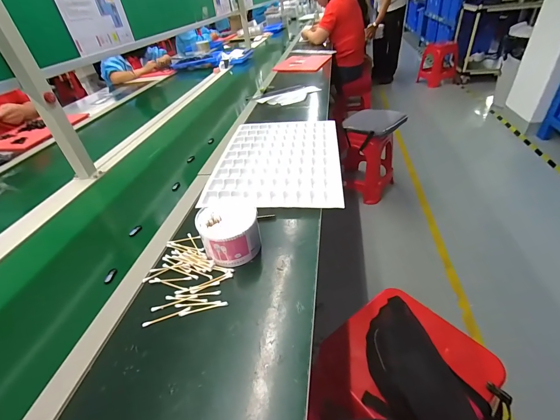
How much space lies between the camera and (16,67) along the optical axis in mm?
671

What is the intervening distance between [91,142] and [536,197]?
2998 mm

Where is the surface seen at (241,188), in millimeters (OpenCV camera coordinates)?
(-92, -51, 694)

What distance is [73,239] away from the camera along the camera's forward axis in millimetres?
877

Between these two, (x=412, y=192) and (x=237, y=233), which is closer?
(x=237, y=233)

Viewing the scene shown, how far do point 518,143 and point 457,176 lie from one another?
0.49 m

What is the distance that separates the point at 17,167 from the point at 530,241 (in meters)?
2.56

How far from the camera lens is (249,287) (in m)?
0.50

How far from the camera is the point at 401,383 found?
531mm

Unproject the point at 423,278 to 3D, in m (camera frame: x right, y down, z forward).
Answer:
(0.644, 0.308, 1.295)

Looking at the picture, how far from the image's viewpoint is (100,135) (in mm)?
2091

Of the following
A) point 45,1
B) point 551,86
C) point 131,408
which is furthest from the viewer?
point 551,86

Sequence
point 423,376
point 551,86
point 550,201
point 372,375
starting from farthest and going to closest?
point 551,86, point 550,201, point 372,375, point 423,376

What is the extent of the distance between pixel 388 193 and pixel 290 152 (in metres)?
1.30

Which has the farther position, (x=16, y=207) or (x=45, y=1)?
(x=16, y=207)

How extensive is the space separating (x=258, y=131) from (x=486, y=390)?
0.88 m

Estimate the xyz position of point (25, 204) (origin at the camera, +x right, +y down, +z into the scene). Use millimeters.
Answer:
(-1006, -21, 1147)

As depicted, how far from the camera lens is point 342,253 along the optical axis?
1.40 meters

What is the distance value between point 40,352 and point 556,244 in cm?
236.7

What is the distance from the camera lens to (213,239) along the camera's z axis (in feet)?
1.60

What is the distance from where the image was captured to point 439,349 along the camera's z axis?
0.65 meters

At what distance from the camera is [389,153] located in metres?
1.88

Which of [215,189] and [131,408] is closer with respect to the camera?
[131,408]
